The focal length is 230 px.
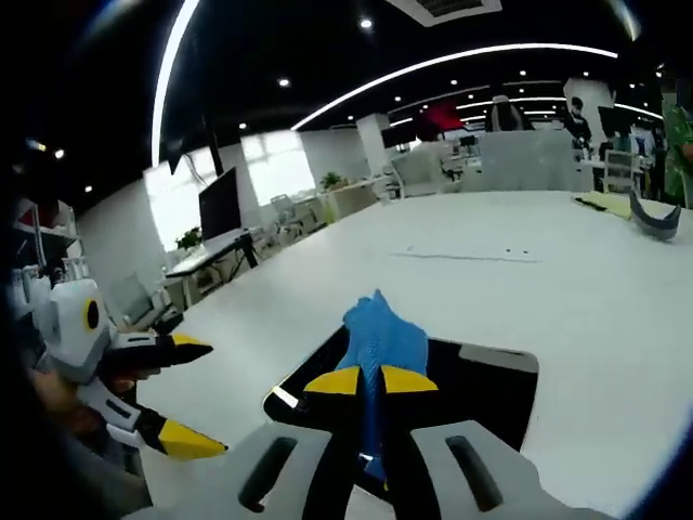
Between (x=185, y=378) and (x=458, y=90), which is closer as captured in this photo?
(x=185, y=378)

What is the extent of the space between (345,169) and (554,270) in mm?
6310

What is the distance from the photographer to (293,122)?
4.662 m

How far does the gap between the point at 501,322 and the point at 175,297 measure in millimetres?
2734

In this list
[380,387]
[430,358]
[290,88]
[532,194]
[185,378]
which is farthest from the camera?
[290,88]

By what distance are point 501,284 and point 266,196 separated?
16.584ft

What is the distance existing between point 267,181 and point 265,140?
1.061 metres

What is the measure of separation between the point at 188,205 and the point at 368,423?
4.657 m

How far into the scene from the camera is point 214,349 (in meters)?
0.311

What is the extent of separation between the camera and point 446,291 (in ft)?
0.983

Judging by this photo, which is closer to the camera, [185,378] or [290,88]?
[185,378]

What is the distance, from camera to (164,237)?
294.8 cm

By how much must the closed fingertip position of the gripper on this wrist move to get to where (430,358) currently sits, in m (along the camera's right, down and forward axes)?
(0.057, 0.034, 0.072)

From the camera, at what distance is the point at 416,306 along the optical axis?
0.293m

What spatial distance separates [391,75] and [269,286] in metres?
4.708

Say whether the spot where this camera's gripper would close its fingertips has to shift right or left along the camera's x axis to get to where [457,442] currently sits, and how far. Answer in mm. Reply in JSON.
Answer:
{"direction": "right", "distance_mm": 17}

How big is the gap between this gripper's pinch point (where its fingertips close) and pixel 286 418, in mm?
78

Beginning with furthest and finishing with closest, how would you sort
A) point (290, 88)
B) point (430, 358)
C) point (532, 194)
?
point (290, 88) > point (532, 194) > point (430, 358)

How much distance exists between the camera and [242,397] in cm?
20.8

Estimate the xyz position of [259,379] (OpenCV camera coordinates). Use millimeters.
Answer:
(-121, 139, 233)

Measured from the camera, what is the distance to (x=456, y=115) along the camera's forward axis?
2.160 m

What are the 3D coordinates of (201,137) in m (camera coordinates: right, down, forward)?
(-3.092, -2.531, 3.145)

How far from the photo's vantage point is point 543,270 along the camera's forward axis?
260 mm

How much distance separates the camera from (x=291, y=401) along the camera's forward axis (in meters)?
0.191

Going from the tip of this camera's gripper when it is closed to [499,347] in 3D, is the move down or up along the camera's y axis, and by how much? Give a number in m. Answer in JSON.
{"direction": "down", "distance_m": 0.025}

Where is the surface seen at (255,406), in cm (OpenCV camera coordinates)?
(-11.3, 15.3, 19.3)

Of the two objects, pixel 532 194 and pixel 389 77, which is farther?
pixel 389 77
